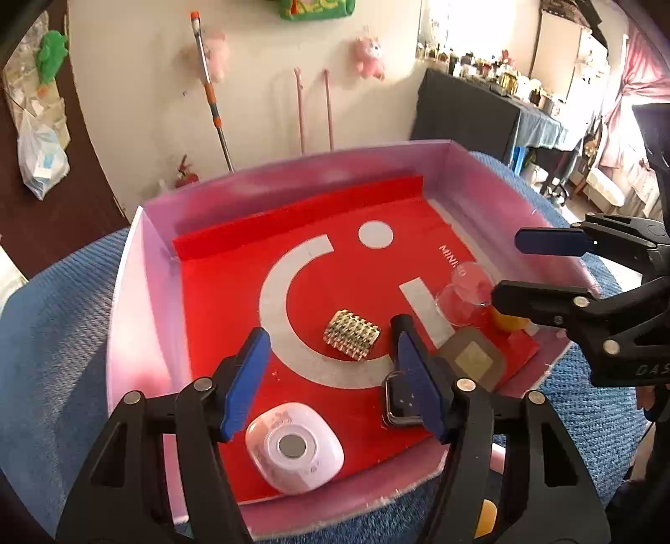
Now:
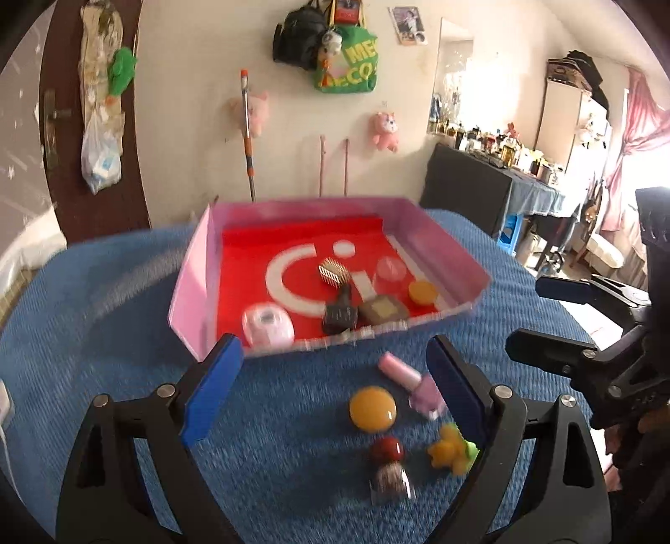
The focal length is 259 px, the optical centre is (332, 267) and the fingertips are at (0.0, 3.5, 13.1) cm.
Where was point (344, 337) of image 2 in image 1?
[439, 463]
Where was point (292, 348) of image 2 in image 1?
[357, 512]
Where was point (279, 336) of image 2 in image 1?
[323, 476]
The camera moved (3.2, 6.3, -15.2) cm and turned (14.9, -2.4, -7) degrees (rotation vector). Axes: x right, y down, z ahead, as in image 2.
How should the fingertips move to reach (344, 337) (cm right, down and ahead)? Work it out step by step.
Match in image 1: (439, 463)
Lens distortion: too large to triangulate
Estimated depth ≈ 21.0 cm
Right of the camera = (x - centre x) · depth / focal length = (344 - 332) · 21.0 / 259 = 1.0 cm
Down from the camera = (y - centre y) · depth / focal length = (337 - 267) · 21.0 / 259 = 5.7 cm
From the fingertips = (right, down, depth) - fingertips = (1.0, 5.7, 21.0) - (0.0, 3.5, 13.1) = (1.0, 2.2, 7.9) cm
Is that point where the fingertips would close? no
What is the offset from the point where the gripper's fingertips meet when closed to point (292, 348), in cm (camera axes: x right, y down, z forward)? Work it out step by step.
Match in image 1: (357, 512)
Lens distortion: too large to triangulate
Estimated depth ≈ 19.6 cm
Right of the camera ≈ -3.1 cm
Down from the camera ≈ 6.4 cm
From the fingertips = (right, down, depth) - fingertips = (-3.1, 6.4, 19.6) - (0.0, 3.5, 13.1) = (-3.1, 2.9, 6.5) cm
Is that point where the fingertips would close? no
